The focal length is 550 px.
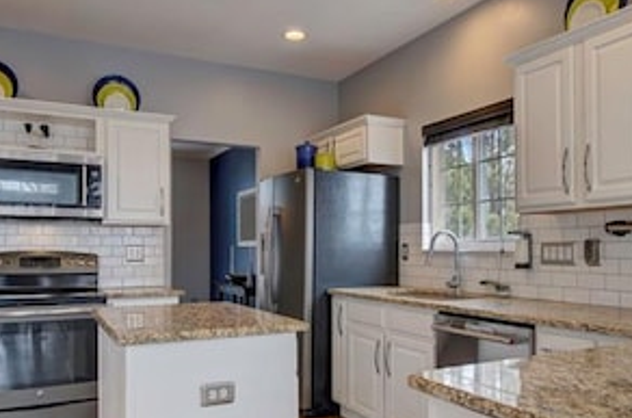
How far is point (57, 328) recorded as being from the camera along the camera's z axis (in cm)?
336

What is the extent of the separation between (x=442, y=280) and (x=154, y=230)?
2.20 meters

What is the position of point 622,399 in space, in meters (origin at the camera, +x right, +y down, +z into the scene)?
(0.52, 0.32, 0.91)

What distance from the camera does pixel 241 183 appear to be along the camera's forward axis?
6.41 metres

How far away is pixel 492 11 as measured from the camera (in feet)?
11.4

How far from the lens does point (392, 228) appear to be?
4208 mm

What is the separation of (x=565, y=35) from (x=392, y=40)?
1.77 metres

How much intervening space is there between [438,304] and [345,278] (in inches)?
46.3

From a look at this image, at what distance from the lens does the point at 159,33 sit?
4.04 m

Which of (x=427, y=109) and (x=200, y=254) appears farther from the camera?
(x=200, y=254)

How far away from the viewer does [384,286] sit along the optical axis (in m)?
4.08

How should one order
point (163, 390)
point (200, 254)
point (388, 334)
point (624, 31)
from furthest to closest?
point (200, 254) > point (388, 334) > point (624, 31) > point (163, 390)

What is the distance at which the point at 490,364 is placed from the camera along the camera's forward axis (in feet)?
3.84

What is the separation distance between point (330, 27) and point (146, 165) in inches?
64.0

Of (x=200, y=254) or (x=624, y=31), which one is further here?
(x=200, y=254)

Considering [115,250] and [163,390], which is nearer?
[163,390]

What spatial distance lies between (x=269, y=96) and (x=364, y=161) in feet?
3.93

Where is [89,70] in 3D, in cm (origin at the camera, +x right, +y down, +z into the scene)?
(-167, -101, 420)

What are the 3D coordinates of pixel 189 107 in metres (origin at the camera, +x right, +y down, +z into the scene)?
(-1.01, -0.79, 4.50)

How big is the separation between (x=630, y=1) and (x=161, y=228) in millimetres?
3352

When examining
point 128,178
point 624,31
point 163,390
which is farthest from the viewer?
point 128,178

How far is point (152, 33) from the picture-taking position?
4.04m

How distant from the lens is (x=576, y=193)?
2.53m
